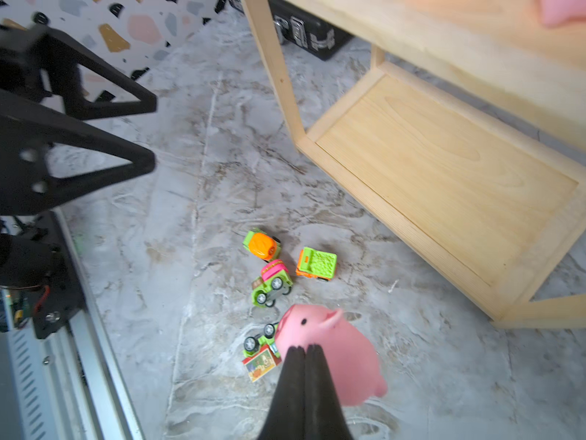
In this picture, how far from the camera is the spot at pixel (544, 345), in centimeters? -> 21.7 cm
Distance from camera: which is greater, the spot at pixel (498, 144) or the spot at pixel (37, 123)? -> the spot at pixel (498, 144)
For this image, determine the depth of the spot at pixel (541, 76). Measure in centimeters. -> 8.5 cm
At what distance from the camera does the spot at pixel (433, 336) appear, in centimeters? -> 24.2 cm
